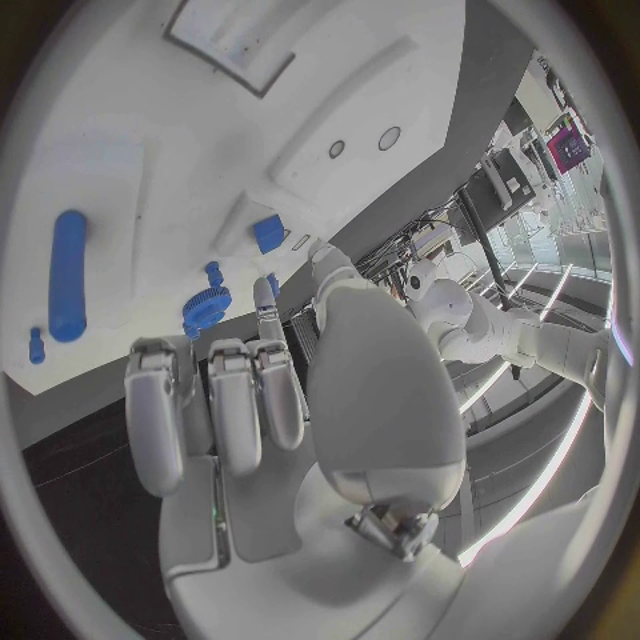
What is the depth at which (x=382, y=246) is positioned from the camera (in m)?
0.505

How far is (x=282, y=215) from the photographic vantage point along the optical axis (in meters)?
0.139

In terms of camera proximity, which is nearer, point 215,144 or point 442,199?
point 215,144

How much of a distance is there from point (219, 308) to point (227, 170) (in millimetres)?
141

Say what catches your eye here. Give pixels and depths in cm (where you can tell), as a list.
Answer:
- small block (267,234): 12.7 cm
- long rod (67,274)
- tiny peg (35,350)
- gear (202,316): 18.1 cm

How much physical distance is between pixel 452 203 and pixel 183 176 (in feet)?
2.182

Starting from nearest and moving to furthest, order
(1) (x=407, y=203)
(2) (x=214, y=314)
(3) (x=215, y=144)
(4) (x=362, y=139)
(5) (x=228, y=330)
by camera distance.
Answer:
(3) (x=215, y=144)
(4) (x=362, y=139)
(2) (x=214, y=314)
(1) (x=407, y=203)
(5) (x=228, y=330)

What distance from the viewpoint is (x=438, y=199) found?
1.228 feet

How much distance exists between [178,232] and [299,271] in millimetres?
239

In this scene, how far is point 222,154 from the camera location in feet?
0.237

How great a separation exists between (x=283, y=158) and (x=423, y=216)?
1.698ft

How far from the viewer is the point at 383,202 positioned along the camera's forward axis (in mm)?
241

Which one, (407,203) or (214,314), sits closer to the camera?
(214,314)

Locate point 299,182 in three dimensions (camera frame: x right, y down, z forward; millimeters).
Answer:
(-11, -79, 113)

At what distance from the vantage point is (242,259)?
17.2 cm

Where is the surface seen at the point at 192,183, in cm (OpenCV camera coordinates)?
(-6.7, -6.0, 7.4)

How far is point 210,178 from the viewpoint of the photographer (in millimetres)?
79

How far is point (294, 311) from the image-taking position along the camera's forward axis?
2.303 feet
